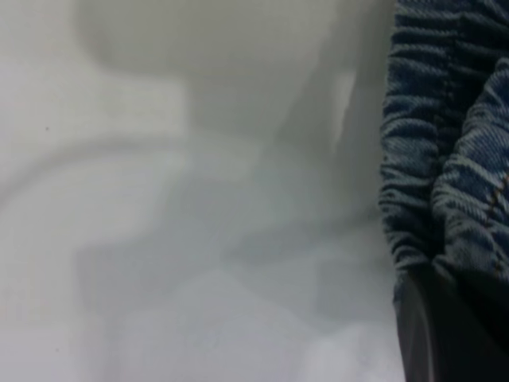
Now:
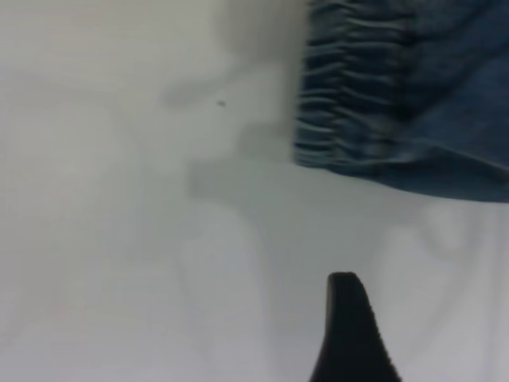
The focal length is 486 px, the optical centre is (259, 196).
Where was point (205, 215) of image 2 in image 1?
out of view
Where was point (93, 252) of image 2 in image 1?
out of view
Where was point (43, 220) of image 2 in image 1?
out of view
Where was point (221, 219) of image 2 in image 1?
out of view
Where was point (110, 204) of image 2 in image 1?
out of view
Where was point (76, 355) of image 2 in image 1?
out of view
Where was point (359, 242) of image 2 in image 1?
out of view
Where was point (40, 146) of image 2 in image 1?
out of view
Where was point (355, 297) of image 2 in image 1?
on the gripper
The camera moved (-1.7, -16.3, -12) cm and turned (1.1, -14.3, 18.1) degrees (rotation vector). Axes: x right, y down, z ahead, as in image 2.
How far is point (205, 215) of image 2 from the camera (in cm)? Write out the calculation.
In image 1: out of view, so can't triangulate
Estimated depth ≈ 26.1 cm
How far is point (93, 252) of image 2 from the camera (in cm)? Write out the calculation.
In image 1: out of view, so can't triangulate
Estimated depth ≈ 26.7 cm
